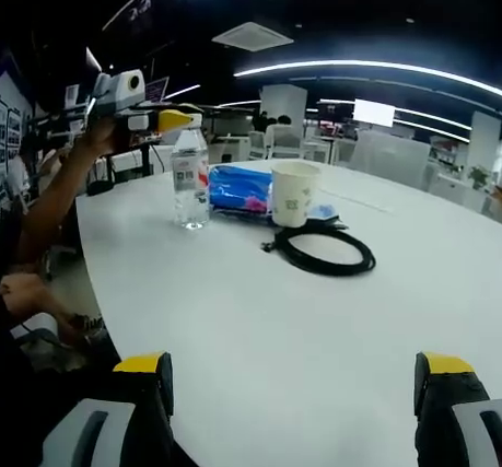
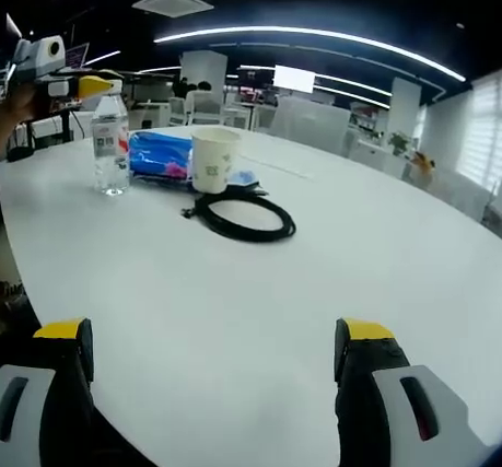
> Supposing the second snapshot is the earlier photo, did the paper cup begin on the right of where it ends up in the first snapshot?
no
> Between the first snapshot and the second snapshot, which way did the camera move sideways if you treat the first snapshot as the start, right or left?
right
